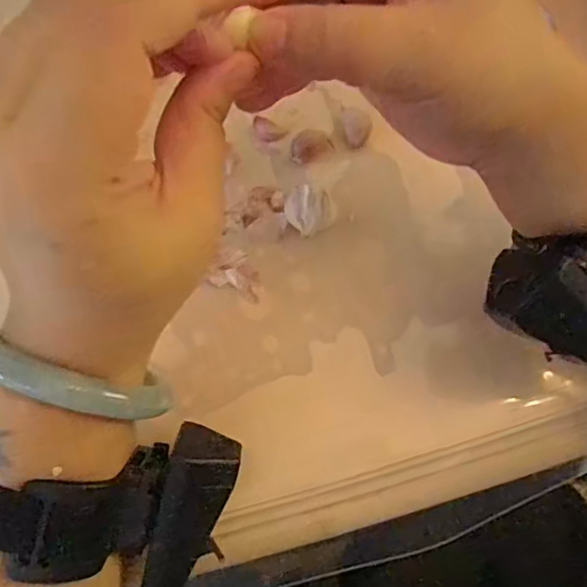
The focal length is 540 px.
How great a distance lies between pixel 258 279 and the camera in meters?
0.29

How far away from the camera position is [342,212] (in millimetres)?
309

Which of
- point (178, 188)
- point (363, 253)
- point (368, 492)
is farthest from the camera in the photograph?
point (363, 253)

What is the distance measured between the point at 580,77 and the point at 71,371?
0.661 ft

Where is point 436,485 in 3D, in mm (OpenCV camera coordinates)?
(72, 96, 270)

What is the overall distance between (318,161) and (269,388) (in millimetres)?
138

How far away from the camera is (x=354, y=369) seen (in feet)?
0.92

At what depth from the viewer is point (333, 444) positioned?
0.27 metres

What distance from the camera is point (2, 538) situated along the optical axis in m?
0.19

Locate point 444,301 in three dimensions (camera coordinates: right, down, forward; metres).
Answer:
(0.080, 0.004, 0.284)

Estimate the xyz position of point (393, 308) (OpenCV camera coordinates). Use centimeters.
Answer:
(5.4, 0.8, 28.8)

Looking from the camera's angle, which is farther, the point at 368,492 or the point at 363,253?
the point at 363,253

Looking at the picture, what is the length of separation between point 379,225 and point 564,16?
251 millimetres

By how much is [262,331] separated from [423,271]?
3.65 inches

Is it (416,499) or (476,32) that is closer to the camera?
(476,32)

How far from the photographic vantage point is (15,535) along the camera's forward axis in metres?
0.18

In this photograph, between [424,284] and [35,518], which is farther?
[424,284]

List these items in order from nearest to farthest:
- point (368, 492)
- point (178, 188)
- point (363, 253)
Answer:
1. point (178, 188)
2. point (368, 492)
3. point (363, 253)

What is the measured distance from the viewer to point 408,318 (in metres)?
0.29

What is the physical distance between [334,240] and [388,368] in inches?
3.06

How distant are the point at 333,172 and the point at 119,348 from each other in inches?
7.13

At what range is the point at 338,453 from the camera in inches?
10.59

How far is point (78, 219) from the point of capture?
0.470 feet
